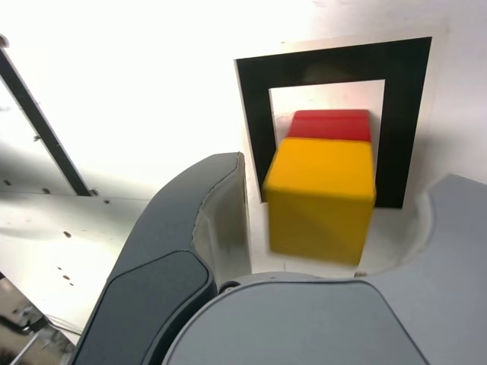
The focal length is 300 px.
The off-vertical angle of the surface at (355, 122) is 0°.
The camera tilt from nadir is 41°.
